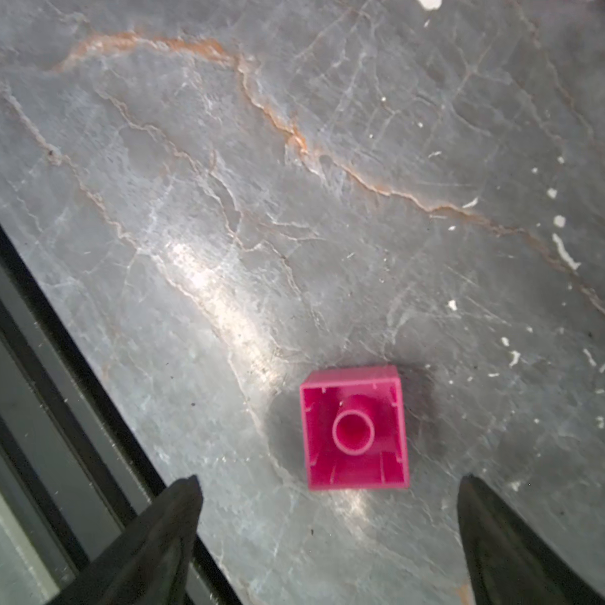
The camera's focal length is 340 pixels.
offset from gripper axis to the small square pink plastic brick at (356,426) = 0.008 meters right; 0.005 meters up
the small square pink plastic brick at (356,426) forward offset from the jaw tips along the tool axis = 0.019 meters
